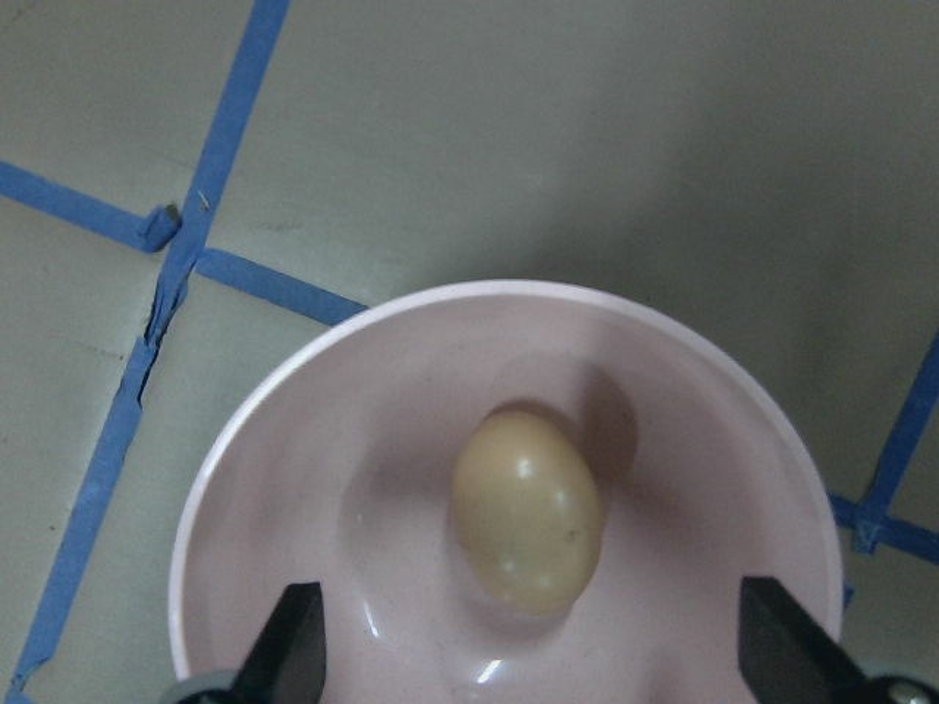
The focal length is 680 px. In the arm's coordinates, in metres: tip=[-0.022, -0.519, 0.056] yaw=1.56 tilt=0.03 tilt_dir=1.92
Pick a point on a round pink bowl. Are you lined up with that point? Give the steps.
Round pink bowl: pixel (320, 484)
Going straight down, the gripper lands at: (517, 562)
Gap right in the picture ≈ -0.055 m
Gap up in the picture ≈ 0.016 m
Picture right, in the arm's axes = (cos(yaw), sin(yaw)) = (cos(1.56), sin(1.56)) = (0.011, 1.000)
Picture up, in the arm's axes = (-sin(yaw), cos(yaw)) = (-1.000, 0.011)
Move = gap right × picture right + gap up × picture up = -0.055 × (0.011, 1.000) + 0.016 × (-1.000, 0.011) = (-0.017, -0.055) m
Goal = tip + move = (-0.022, -0.519) + (-0.017, -0.055) = (-0.039, -0.574) m
Length of the move = √((-0.017)² + (-0.055)²) = 0.058 m
Lined up (within 0.02 m)? 0.058 ≥ 0.02, so no
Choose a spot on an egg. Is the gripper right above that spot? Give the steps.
Egg: pixel (525, 506)
Going straight down, the gripper lands at: (517, 562)
Gap right in the picture ≈ 0.003 m
Gap up in the picture ≈ 0.015 m
Picture right, in the arm's axes = (cos(yaw), sin(yaw)) = (cos(1.56), sin(1.56)) = (0.011, 1.000)
Picture up, in the arm's axes = (-sin(yaw), cos(yaw)) = (-1.000, 0.011)
Move = gap right × picture right + gap up × picture up = 0.003 × (0.011, 1.000) + 0.015 × (-1.000, 0.011) = (-0.015, 0.003) m
Goal = tip + move = (-0.022, -0.519) + (-0.015, 0.003) = (-0.037, -0.516) m
Length of the move = √((-0.015)² + 0.003²) = 0.015 m
Lined up (within 0.02 m)? 0.015 < 0.02, so yes
